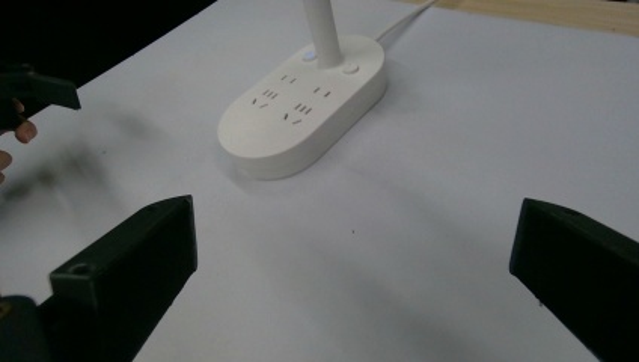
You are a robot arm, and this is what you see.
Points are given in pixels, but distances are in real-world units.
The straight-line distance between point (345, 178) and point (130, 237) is 201mm.
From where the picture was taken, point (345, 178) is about 260mm away.
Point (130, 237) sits 70mm from the camera.
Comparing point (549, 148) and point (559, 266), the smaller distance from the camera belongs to point (559, 266).
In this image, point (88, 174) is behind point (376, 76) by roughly 60mm.
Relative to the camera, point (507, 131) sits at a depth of 250mm.
